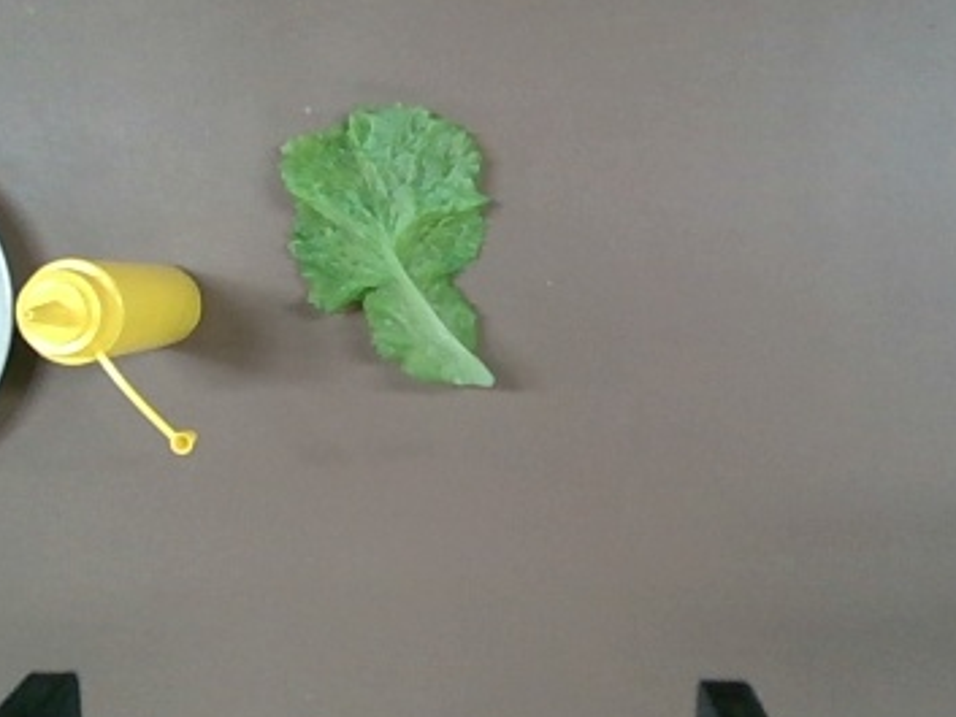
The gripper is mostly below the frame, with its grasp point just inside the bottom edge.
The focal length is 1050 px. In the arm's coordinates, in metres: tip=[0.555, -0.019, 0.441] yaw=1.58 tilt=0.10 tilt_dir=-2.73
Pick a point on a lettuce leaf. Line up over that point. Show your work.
Lettuce leaf: at (391, 204)
Going straight down, the gripper lands at: (471, 407)
Gap right in the image ≈ -0.042 m
Gap up in the image ≈ 0.115 m
Image right, in the arm's axes = (cos(yaw), sin(yaw)) = (cos(1.58), sin(1.58)) = (-0.009, 1.000)
Image up, in the arm's axes = (-sin(yaw), cos(yaw)) = (-1.000, -0.009)
Move = gap right × image right + gap up × image up = -0.042 × (-0.009, 1.000) + 0.115 × (-1.000, -0.009) = (-0.115, -0.043) m
Target = tip + move = (0.555, -0.019) + (-0.115, -0.043) = (0.440, -0.062) m
Length of the move = √((-0.115)² + (-0.043)²) = 0.123 m
Lined up before moving (within 0.02 m)? 0.123 ≥ 0.02, so no
